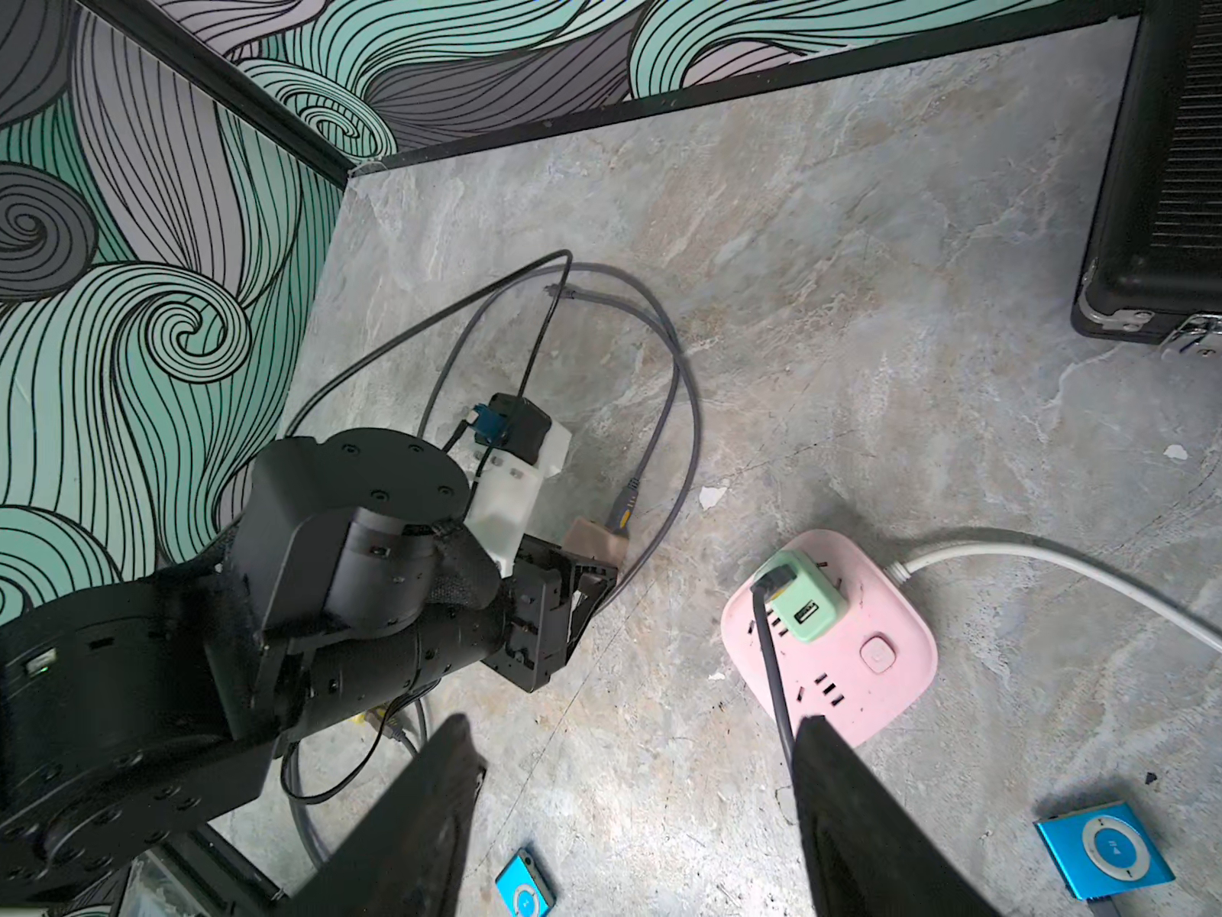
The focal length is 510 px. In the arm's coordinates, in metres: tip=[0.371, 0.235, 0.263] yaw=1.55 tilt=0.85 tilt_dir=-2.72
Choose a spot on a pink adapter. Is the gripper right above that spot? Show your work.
Pink adapter: at (854, 676)
Going straight down, the gripper lands at: (802, 659)
Error right in the picture ~ 0.026 m
Error up in the picture ~ -0.007 m
Picture right, in the arm's axes = (cos(yaw), sin(yaw)) = (cos(1.55), sin(1.55)) = (0.021, 1.000)
Picture up, in the arm's axes = (-sin(yaw), cos(yaw)) = (-1.000, 0.021)
Move = error right * picture right + error up * picture up = 0.026 * (0.021, 1.000) + (-0.007) * (-1.000, 0.021) = (0.008, 0.026) m
Target = tip + move = (0.371, 0.235) + (0.008, 0.026) = (0.379, 0.261) m
Distance to move = sqrt(0.008**2 + 0.026**2) = 0.027 m
Lined up (within 0.02 m)? 0.027 >= 0.02, so no
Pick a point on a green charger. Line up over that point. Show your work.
Green charger: at (808, 606)
Going straight down, the gripper lands at: (802, 659)
Error right in the picture ~ 0.011 m
Error up in the picture ~ 0.026 m
Picture right, in the arm's axes = (cos(yaw), sin(yaw)) = (cos(1.55), sin(1.55)) = (0.021, 1.000)
Picture up, in the arm's axes = (-sin(yaw), cos(yaw)) = (-1.000, 0.021)
Move = error right * picture right + error up * picture up = 0.011 * (0.021, 1.000) + 0.026 * (-1.000, 0.021) = (-0.026, 0.012) m
Target = tip + move = (0.371, 0.235) + (-0.026, 0.012) = (0.345, 0.247) m
Distance to move = sqrt((-0.026)**2 + 0.012**2) = 0.029 m
Already lined up (within 0.02 m)? 0.029 >= 0.02, so no
